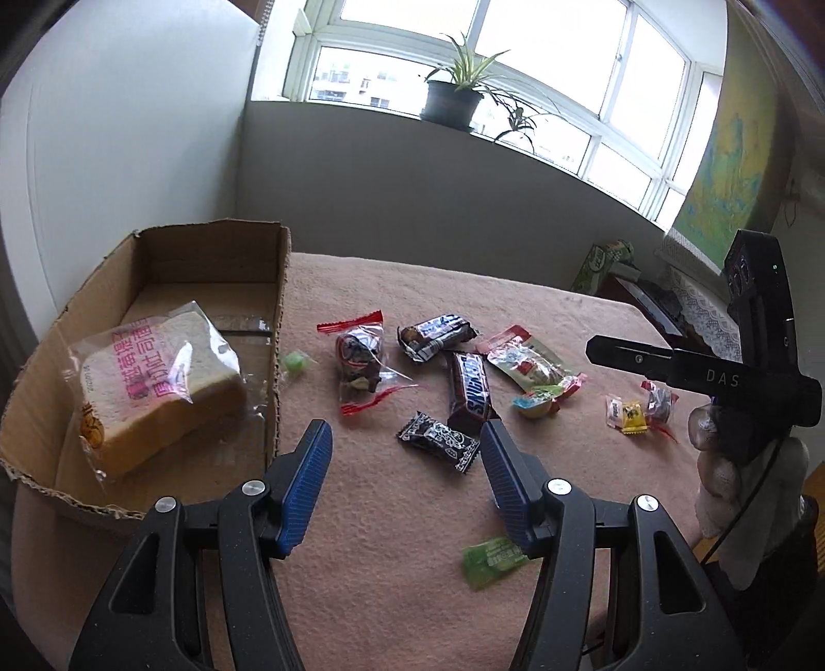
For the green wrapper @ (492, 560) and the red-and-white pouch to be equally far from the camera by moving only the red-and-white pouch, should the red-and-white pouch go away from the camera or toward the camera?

toward the camera

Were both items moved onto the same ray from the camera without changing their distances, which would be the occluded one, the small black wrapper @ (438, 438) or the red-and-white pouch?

the red-and-white pouch

